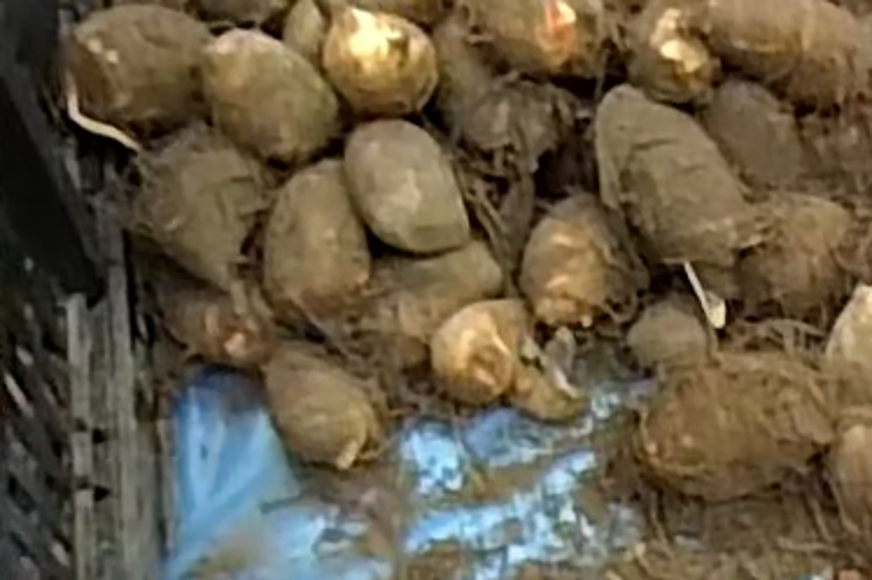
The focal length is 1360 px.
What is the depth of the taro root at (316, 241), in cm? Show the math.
Edge pixels: (316, 163), (316, 321)
Actual size ~ 5.3 cm
Apparent size = 321 - 163 = 158 px
Depth = focal length * actual size / apparent size = 1360 * 5.3 / 158 = 45.6 cm
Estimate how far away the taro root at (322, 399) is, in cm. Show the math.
Edge pixels: (314, 349), (314, 467)
Actual size ~ 3.9 cm
Apparent size = 467 - 349 = 118 px
Depth = focal length * actual size / apparent size = 1360 * 3.9 / 118 = 44.9 cm
